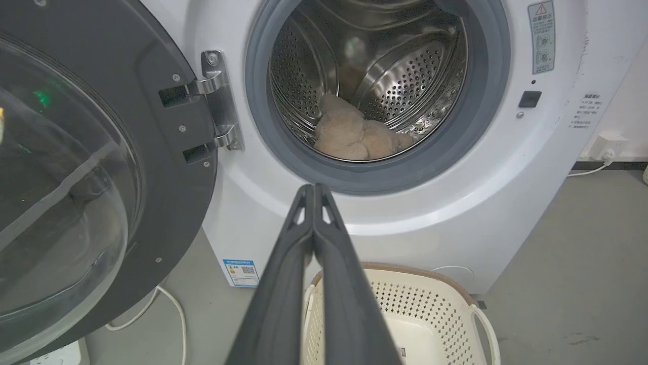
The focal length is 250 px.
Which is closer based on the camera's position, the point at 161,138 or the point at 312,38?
the point at 161,138

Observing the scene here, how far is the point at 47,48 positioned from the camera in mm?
192

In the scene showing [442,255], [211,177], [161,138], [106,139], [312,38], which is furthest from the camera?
[312,38]

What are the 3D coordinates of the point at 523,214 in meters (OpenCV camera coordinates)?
(0.340, 0.063, 0.401)

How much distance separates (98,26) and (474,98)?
42.7 cm

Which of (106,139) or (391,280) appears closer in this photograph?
(106,139)

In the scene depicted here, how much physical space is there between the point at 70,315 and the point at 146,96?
0.758 feet

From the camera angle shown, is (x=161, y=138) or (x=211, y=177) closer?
(x=161, y=138)

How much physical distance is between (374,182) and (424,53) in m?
0.437

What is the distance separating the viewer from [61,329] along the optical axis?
0.227 m

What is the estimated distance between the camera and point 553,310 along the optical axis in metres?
0.546

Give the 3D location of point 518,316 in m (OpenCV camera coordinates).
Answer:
(0.454, 0.320, 0.542)

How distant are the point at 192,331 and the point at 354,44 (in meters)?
0.792

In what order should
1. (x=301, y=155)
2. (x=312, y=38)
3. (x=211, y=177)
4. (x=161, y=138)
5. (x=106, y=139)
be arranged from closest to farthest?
(x=106, y=139)
(x=161, y=138)
(x=211, y=177)
(x=301, y=155)
(x=312, y=38)

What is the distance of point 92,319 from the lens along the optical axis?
311 mm

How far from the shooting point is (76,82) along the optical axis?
215 millimetres

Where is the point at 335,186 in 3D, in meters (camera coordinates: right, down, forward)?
(0.026, 0.017, 0.419)

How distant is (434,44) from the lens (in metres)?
0.618

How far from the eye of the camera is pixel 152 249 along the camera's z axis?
0.330m

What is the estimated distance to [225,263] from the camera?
54.6 centimetres

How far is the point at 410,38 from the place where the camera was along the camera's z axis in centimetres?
61.6

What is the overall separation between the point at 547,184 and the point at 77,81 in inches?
23.39

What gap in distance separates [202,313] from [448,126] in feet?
2.174
